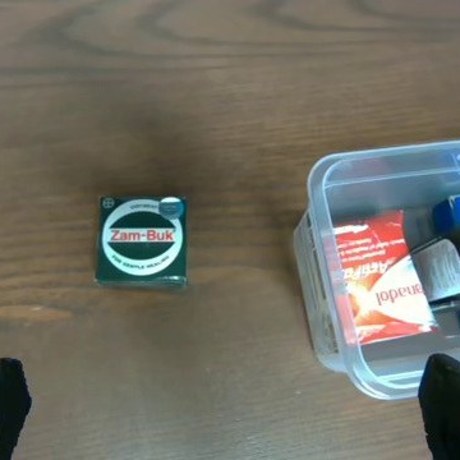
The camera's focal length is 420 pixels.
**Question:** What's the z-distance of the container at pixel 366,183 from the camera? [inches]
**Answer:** Maybe 10.5 in.

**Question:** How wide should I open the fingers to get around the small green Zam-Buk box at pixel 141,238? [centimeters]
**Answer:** Close to 6.1 cm.

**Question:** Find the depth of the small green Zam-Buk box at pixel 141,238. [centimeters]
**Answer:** It's roughly 28.9 cm from the lens.

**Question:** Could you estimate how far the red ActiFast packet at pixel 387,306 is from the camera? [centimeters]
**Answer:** I'd estimate 26.7 cm.

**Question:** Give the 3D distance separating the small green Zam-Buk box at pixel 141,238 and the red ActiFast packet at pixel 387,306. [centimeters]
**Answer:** Close to 17.0 cm.

